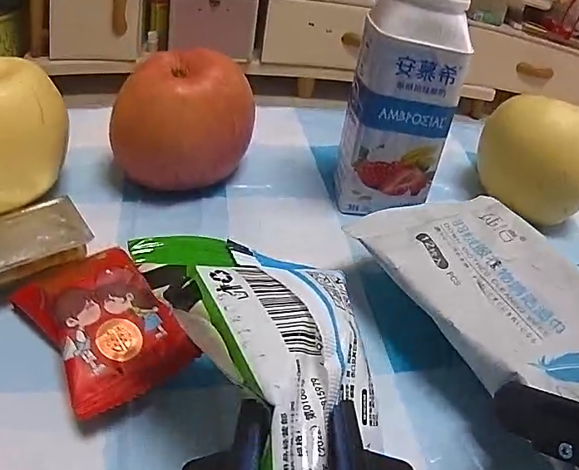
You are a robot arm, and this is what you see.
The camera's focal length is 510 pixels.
<question>What's the depth to the spot at (x=497, y=117)? [inches]</question>
<answer>10.8 inches</answer>
<question>Would you say the spot at (x=264, y=41) is behind the spot at (x=24, y=205), depth-wise, from the camera's view? Answer yes or no.</question>
<answer>yes</answer>
<question>Depth of the spot at (x=142, y=244) from the viewer? [inches]</question>
<answer>5.2 inches</answer>
<question>what depth is the spot at (x=401, y=0) at
[inches]</question>
<answer>8.3 inches</answer>
<question>quick q: the spot at (x=498, y=232) under 20 inches from the cam? Answer yes or no.</question>
<answer>yes</answer>
<question>Along the viewing direction, how far away is the spot at (x=175, y=175)? [inches]</question>
<answer>9.7 inches</answer>
<question>need distance the spot at (x=142, y=244) to the spot at (x=264, y=41)
[inches]</question>
<answer>47.5 inches</answer>
<question>I'd like to know the distance between the spot at (x=401, y=0) and the spot at (x=497, y=117). [inches]</question>
<answer>4.0 inches</answer>
